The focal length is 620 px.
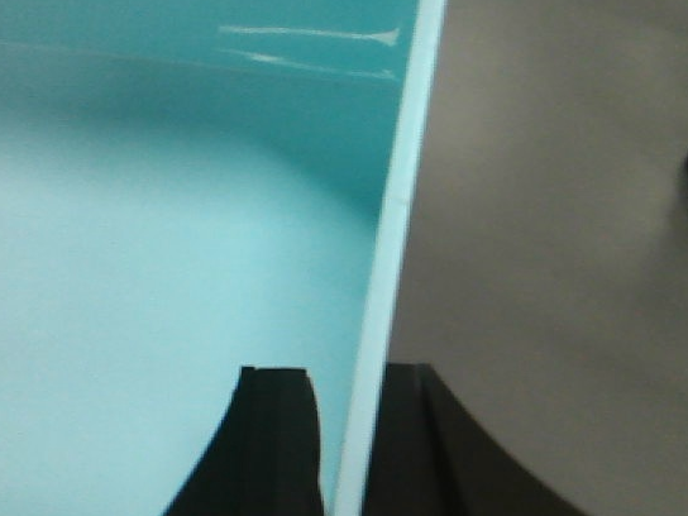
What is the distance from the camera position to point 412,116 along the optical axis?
0.383 ft

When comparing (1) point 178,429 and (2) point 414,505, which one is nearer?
(2) point 414,505

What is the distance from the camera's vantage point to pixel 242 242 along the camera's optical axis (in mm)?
198

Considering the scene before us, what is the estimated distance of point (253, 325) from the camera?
199 millimetres

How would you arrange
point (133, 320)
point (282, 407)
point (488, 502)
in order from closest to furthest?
1. point (488, 502)
2. point (282, 407)
3. point (133, 320)

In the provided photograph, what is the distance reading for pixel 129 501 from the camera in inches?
7.99

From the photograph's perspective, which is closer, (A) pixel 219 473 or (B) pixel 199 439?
(A) pixel 219 473

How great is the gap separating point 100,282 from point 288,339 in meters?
0.061

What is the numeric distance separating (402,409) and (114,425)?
0.135 meters

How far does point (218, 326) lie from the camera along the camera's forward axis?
19.8cm

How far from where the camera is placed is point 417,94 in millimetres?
116

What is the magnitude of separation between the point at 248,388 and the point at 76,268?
0.117 m

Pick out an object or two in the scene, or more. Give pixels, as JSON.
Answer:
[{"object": "bin", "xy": [118, 272]}]

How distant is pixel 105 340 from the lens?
196mm

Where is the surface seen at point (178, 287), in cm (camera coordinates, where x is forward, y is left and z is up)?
(19.5, 5.1, -0.9)

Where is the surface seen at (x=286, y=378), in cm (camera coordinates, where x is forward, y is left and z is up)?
(10.5, 1.0, -2.0)

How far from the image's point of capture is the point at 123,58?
0.702ft
